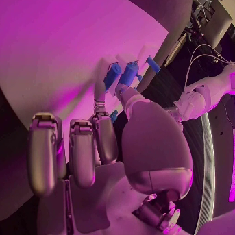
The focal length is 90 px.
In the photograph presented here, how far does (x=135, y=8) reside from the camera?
81 millimetres

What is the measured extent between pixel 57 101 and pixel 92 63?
0.06 meters

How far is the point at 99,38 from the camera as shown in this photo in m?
0.08

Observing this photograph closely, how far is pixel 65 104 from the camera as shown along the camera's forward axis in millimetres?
110

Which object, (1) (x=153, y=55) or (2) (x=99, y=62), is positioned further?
(1) (x=153, y=55)

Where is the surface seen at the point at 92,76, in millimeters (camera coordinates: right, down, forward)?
(-34, -44, 116)

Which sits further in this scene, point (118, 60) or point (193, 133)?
point (193, 133)

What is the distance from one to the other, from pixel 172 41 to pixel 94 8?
504 millimetres

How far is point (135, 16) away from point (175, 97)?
2059mm

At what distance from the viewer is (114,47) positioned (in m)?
0.11

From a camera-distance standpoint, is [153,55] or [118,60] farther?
[153,55]

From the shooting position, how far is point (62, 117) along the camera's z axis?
0.12m

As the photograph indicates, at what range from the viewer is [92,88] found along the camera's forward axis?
0.448 ft

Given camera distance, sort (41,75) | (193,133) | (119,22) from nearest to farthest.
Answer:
(41,75) < (119,22) < (193,133)

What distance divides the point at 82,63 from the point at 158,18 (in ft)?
0.57

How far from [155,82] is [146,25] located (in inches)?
63.91

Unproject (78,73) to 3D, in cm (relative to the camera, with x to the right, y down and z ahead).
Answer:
(-4.4, -3.9, 9.4)

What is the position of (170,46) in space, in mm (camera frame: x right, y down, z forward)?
(296, -312, 400)

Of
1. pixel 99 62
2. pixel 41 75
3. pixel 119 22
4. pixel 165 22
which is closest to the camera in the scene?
pixel 41 75

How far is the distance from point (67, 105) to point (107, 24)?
0.311 ft

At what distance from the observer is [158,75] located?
1.75 m

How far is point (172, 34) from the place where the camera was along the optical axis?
0.29m

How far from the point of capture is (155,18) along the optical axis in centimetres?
12.6
